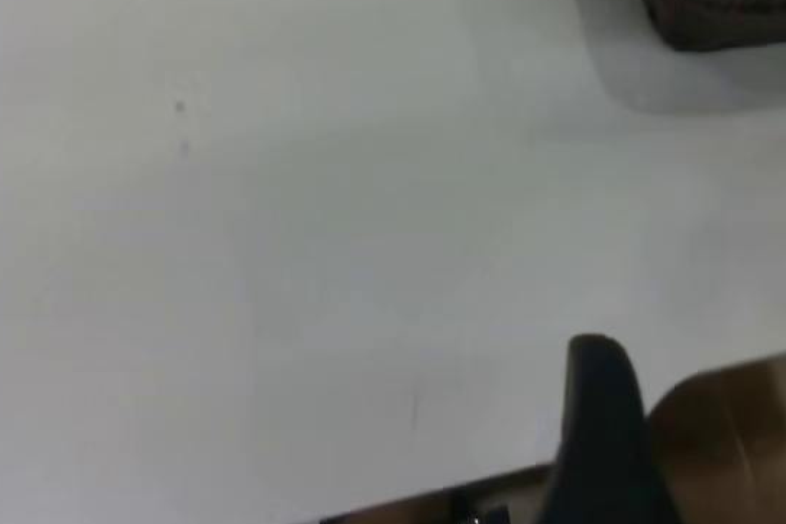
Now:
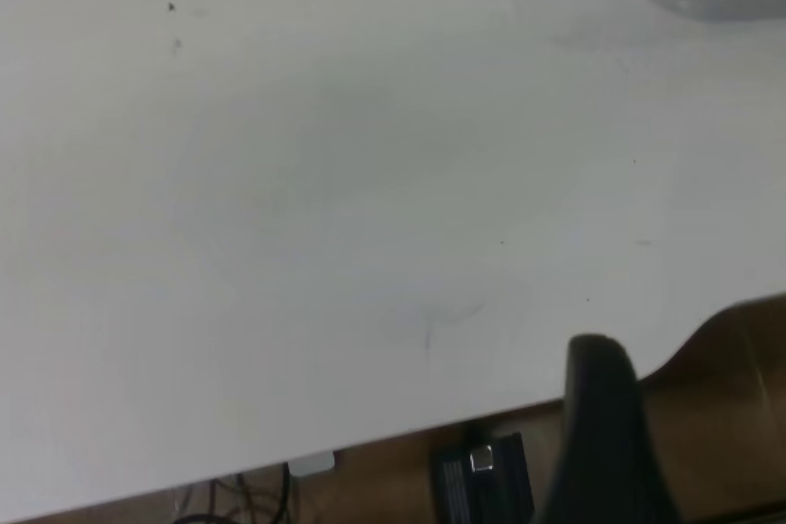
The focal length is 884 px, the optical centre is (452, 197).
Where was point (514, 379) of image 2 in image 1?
[495, 448]
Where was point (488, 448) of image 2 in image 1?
[475, 521]
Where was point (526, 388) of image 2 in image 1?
[505, 456]
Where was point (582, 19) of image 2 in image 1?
[551, 115]
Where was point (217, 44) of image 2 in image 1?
[221, 141]
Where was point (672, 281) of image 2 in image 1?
[638, 353]
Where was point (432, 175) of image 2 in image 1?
[417, 258]
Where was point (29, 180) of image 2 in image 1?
[46, 268]
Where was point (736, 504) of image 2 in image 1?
out of view
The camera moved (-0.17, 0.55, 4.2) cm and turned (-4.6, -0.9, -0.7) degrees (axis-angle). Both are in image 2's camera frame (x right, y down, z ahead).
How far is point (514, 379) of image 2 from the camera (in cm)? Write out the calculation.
Match in image 1: (495, 448)
Lens distortion: small
Without the rotation = (495, 448) rotated by (4.6, 0.9, 0.7) degrees = (505, 374)
Disparity in x = 505 - 514 = -9 px, too small to triangulate
Depth by eye ~ 40.2 cm
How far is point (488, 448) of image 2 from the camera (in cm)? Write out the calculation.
Match in image 1: (475, 521)
Lens distortion: small
Without the rotation = (475, 521) rotated by (4.6, 0.9, 0.7) degrees = (485, 443)
Disparity in y = 443 - 448 = -5 px, too small to triangulate
Depth by eye ~ 110.6 cm
